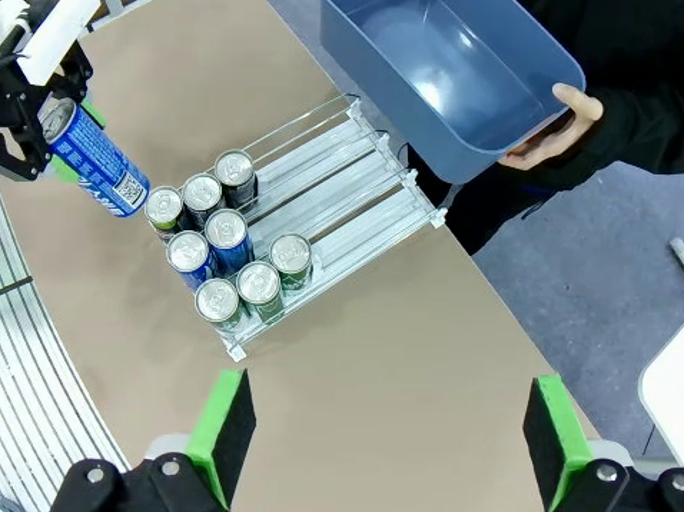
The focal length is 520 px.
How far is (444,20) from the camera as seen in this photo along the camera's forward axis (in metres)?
0.613

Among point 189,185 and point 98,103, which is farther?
point 98,103

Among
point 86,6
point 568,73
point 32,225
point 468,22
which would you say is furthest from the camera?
point 32,225

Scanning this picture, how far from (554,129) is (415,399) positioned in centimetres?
41.4

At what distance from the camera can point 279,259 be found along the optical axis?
0.614 metres

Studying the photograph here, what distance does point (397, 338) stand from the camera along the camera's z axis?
0.737 metres

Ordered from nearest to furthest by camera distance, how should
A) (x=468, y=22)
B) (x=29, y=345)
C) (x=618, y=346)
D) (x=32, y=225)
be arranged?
1. (x=468, y=22)
2. (x=32, y=225)
3. (x=29, y=345)
4. (x=618, y=346)

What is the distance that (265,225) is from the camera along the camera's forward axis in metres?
0.766

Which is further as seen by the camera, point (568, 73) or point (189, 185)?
point (189, 185)

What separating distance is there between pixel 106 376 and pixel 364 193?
0.480 metres

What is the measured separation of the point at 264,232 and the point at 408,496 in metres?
0.440

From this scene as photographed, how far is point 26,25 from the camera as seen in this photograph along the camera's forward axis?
26.5 centimetres

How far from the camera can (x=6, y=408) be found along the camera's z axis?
2.544ft

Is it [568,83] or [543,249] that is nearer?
[568,83]

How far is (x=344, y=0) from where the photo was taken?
1.880 feet

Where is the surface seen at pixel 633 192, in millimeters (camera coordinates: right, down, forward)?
(1203, -260, 1886)

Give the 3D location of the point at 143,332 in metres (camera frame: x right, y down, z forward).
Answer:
(-0.291, 0.112, 0.712)

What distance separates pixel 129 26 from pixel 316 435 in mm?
799

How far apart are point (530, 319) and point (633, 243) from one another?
1.887 feet

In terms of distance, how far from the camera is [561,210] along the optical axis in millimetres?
1836

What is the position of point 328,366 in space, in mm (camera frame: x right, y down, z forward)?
(-20, 157, 718)

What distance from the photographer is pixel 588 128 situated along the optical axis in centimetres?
51.5

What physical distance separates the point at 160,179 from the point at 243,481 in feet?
1.551
